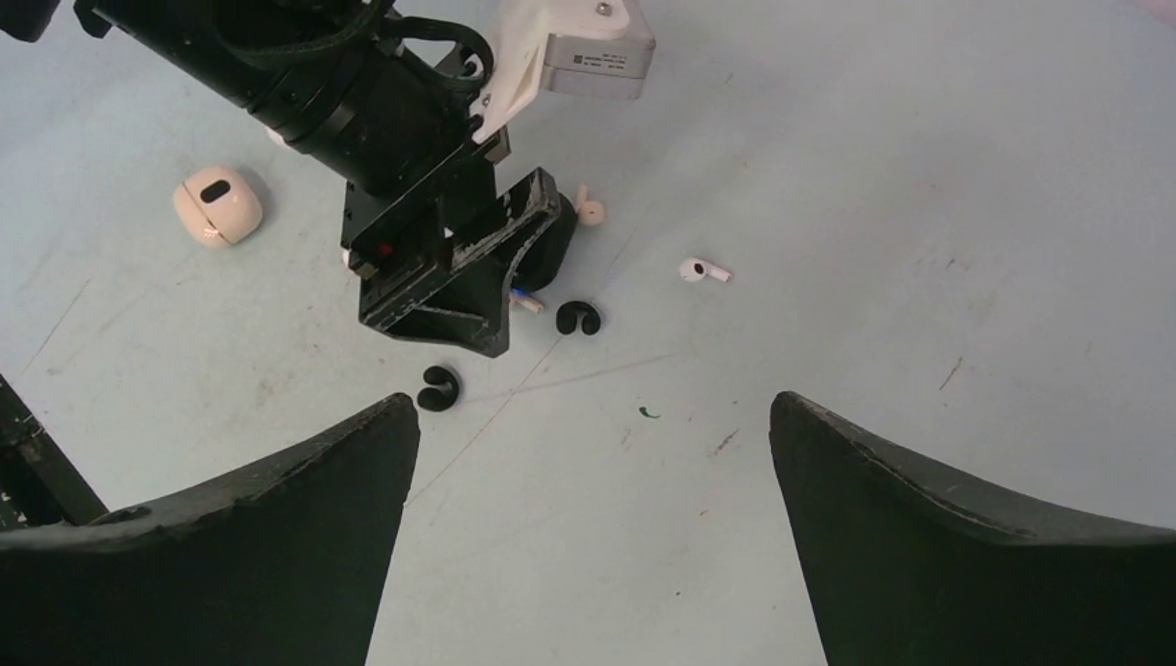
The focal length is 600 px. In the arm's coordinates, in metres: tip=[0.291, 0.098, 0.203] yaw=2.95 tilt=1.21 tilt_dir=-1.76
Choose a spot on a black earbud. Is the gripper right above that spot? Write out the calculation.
Black earbud: at (573, 308)
Where the gripper would land: (603, 479)
Gap right in the image ≈ -0.016 m
Gap up in the image ≈ 0.100 m
Image right, in the arm's axes = (cos(yaw), sin(yaw)) = (cos(2.95), sin(2.95)) = (-0.982, 0.190)
Image up, in the arm's axes = (-sin(yaw), cos(yaw)) = (-0.190, -0.982)
Move = gap right × image right + gap up × image up = -0.016 × (-0.982, 0.190) + 0.100 × (-0.190, -0.982) = (-0.003, -0.101) m
New position = tip + move = (0.291, 0.098) + (-0.003, -0.101) = (0.288, -0.003) m
Length of the move = √((-0.003)² + (-0.101)²) = 0.101 m
Lined up (within 0.02 m)? 0.101 ≥ 0.02, so no
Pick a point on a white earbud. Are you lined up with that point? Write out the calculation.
White earbud: at (696, 269)
Where the gripper would land: (603, 479)
Gap right in the image ≈ 0.059 m
Gap up in the image ≈ 0.123 m
Image right, in the arm's axes = (cos(yaw), sin(yaw)) = (cos(2.95), sin(2.95)) = (-0.982, 0.190)
Image up, in the arm's axes = (-sin(yaw), cos(yaw)) = (-0.190, -0.982)
Move = gap right × image right + gap up × image up = 0.059 × (-0.982, 0.190) + 0.123 × (-0.190, -0.982) = (-0.081, -0.110) m
New position = tip + move = (0.291, 0.098) + (-0.081, -0.110) = (0.210, -0.012) m
Length of the move = √((-0.081)² + (-0.110)²) = 0.137 m
Lined up (within 0.02 m)? 0.137 ≥ 0.02, so no
